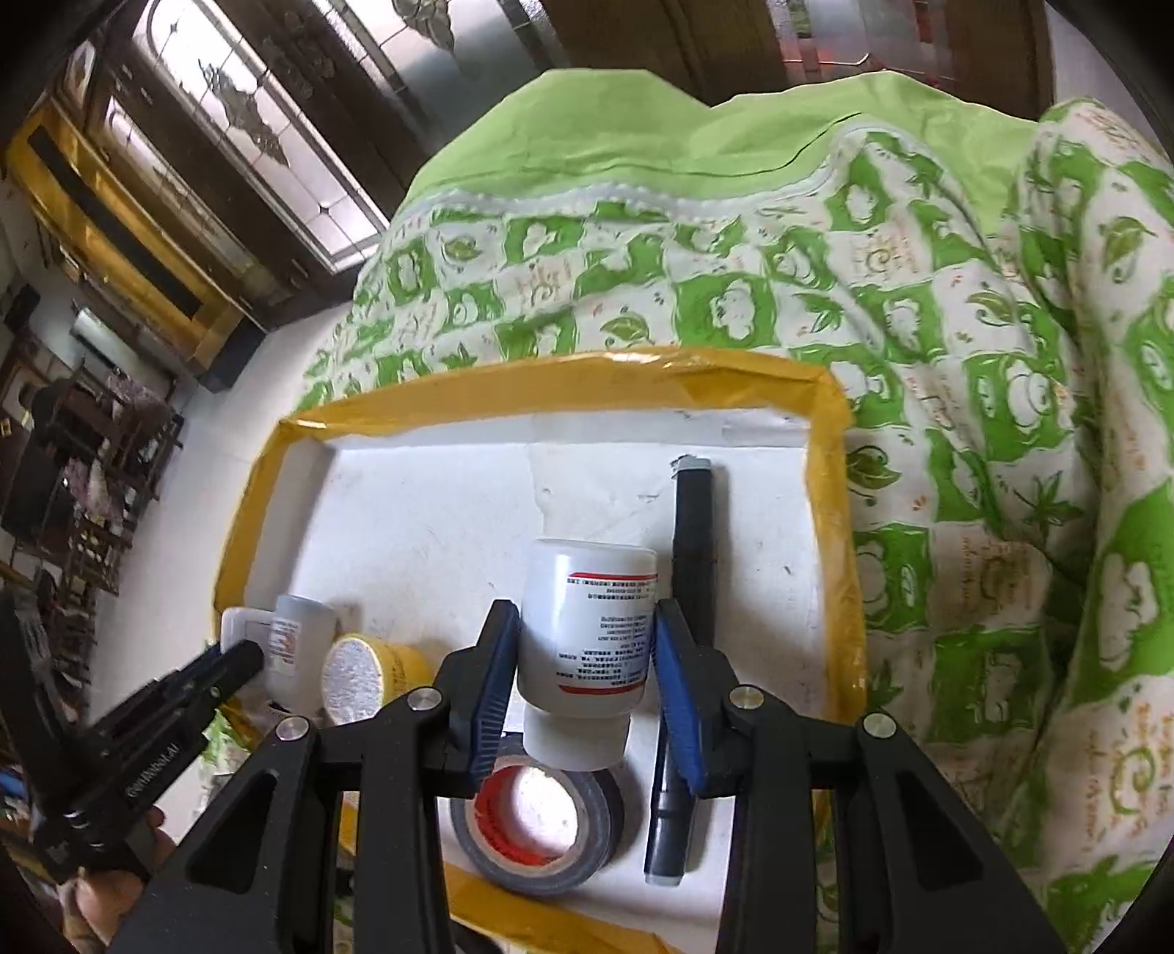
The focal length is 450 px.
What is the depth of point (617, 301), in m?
0.20
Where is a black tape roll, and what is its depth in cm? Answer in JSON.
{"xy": [523, 869], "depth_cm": 11.3}
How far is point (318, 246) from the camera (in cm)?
135.3
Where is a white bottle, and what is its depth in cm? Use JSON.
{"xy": [588, 601], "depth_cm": 10.2}
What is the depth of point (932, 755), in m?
0.10
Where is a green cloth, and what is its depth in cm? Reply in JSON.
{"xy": [837, 227], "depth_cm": 16.2}
